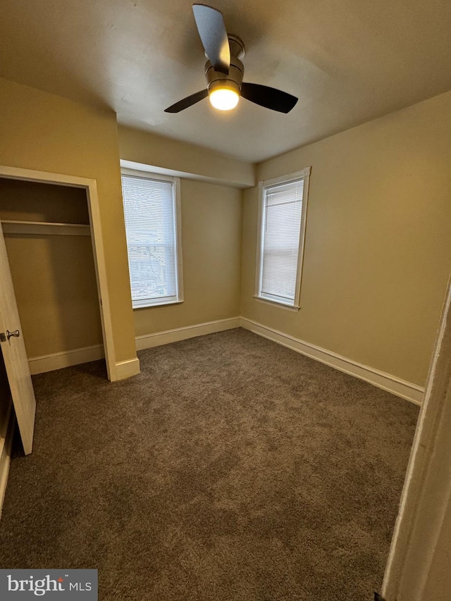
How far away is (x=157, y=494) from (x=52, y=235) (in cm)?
265

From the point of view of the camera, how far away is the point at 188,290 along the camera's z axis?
3.66 m

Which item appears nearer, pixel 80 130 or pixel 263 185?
pixel 80 130

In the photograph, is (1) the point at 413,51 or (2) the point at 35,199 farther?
(2) the point at 35,199

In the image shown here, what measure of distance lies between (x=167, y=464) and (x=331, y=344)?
7.29 feet

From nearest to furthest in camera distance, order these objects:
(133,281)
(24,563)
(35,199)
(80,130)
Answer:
(24,563) < (80,130) < (35,199) < (133,281)

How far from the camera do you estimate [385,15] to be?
1.26m

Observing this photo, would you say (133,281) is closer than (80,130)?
No

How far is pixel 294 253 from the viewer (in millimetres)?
3240

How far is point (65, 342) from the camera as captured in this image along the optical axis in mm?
2848

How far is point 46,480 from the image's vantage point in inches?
58.2

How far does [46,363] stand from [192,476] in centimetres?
224

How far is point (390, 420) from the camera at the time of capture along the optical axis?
2.03 m

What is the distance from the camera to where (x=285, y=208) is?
3287 millimetres

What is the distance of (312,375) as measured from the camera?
274 centimetres

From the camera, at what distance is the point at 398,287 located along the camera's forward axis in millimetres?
2293

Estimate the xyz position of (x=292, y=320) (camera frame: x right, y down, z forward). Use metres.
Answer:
(0.94, 0.28, 3.39)

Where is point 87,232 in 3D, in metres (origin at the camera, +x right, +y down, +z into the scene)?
(-1.58, -0.77, 2.73)

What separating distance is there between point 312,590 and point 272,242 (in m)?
3.31

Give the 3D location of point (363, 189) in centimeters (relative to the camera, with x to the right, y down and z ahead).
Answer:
(141, -114, 244)

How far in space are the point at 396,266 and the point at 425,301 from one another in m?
0.40

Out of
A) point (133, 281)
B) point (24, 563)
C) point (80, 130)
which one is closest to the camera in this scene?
point (24, 563)

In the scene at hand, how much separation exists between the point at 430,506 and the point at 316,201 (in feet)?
9.80
